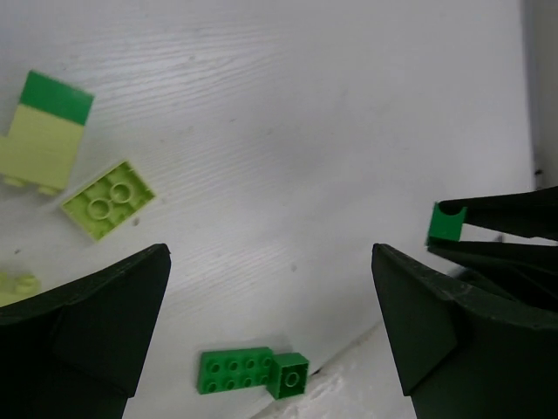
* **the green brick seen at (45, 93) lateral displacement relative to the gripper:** left by 122 mm
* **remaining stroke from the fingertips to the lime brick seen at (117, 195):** 64 mm
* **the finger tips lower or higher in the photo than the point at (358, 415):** higher
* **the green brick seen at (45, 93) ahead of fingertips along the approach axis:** 85 mm
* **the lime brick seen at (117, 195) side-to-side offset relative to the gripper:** left by 99 mm
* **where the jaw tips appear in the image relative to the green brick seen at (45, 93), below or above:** below
